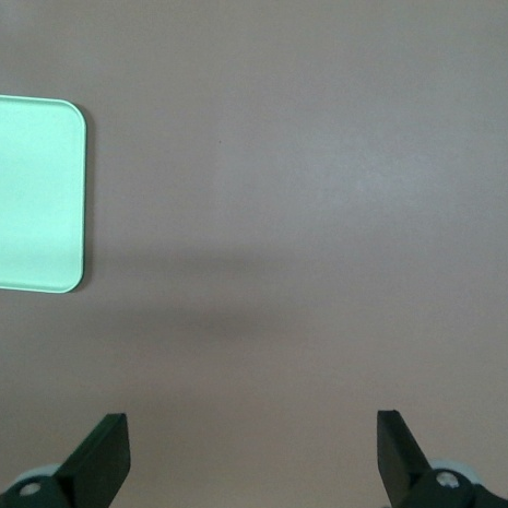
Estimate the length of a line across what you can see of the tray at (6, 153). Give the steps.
Physical size ≈ 26.7 cm
Opposite edges: (7, 96), (7, 287)
Size in pixels = 287 − 96 = 191 px
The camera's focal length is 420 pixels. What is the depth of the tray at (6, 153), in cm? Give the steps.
Distance from the camera = focal length × physical size / size in pixels = 420 × 26.7 / 191 = 58.7 cm
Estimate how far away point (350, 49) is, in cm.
55.2
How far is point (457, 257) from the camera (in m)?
0.59
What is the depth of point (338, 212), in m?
0.58
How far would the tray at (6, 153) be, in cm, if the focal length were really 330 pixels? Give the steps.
Distance from the camera = focal length × physical size / size in pixels = 330 × 26.7 / 191 = 46.1 cm
